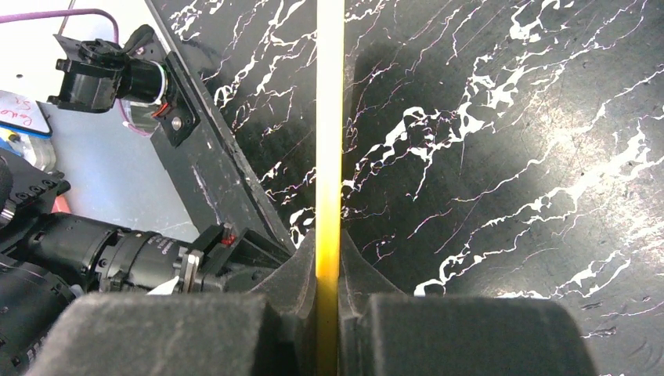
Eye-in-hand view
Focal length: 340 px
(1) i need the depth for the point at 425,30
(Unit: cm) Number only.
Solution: 31.8
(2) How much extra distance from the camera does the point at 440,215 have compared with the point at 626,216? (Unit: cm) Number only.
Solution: 7.1
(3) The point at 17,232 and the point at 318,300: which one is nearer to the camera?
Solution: point at 318,300
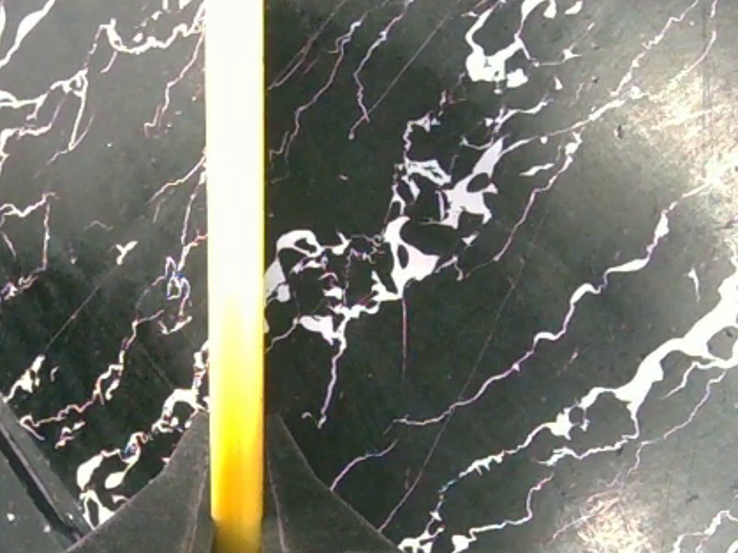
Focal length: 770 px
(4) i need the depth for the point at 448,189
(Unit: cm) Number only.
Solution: 32.3
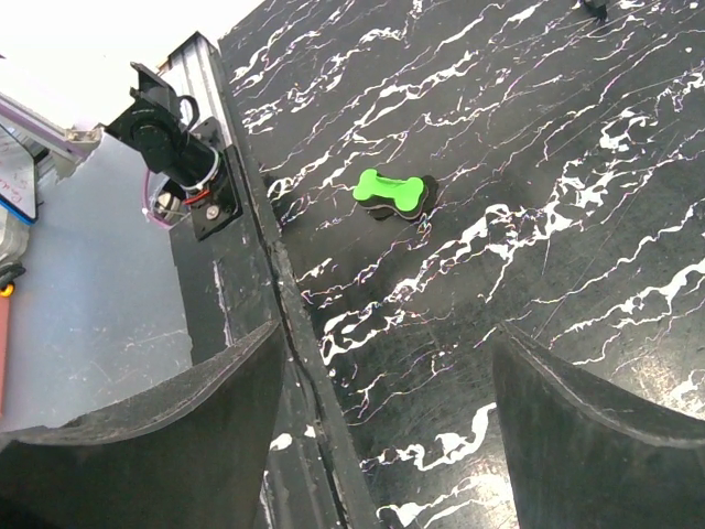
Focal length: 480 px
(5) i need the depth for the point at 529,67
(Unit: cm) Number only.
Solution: 45.5
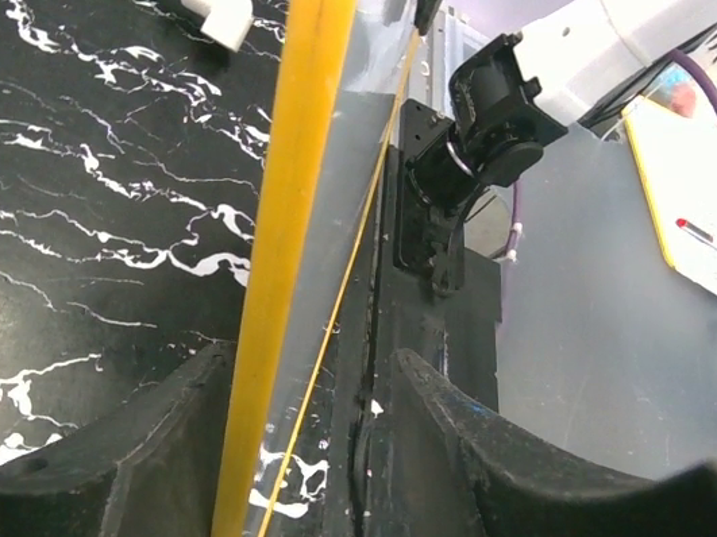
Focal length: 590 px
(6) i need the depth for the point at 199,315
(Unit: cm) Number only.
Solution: 37.6
